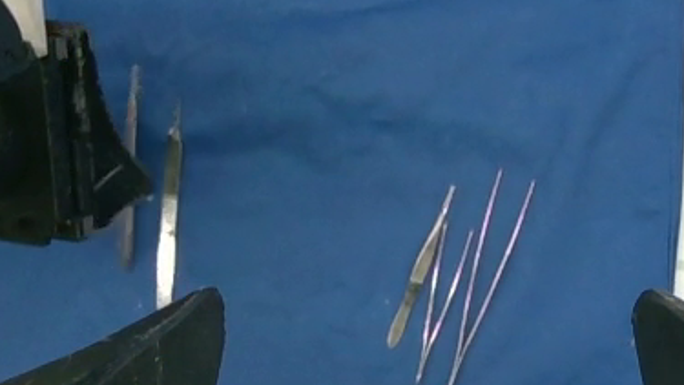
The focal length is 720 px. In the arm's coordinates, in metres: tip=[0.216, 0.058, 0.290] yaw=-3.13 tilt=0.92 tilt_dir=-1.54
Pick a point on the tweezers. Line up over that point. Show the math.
Tweezers: pixel (425, 258)
Spot straight below the gripper: (445, 271)
Error right in the image ≈ -0.012 m
Error up in the image ≈ 0.007 m
Image right, in the arm's axes = (cos(yaw), sin(yaw)) = (cos(-3.13), sin(-3.13)) = (-1.000, -0.012)
Image up, in the arm's axes = (-sin(yaw), cos(yaw)) = (0.012, -1.000)
Move = error right × image right + error up × image up = -0.012 × (-1.000, -0.012) + 0.007 × (0.012, -1.000) = (0.012, -0.007) m
Target = tip + move = (0.216, 0.058) + (0.012, -0.007) = (0.228, 0.051) m
Distance to move = √(0.012² + (-0.007)²) = 0.014 m
Already lined up (within 0.02 m)? 0.014 < 0.02, so yes
